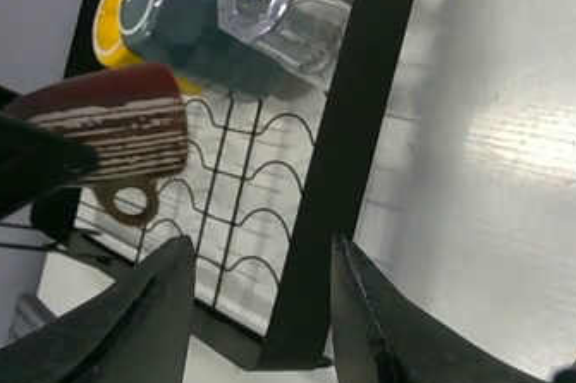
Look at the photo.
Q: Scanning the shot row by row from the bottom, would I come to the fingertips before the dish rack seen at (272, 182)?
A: yes
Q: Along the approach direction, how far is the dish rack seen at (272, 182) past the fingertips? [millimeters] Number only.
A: 242
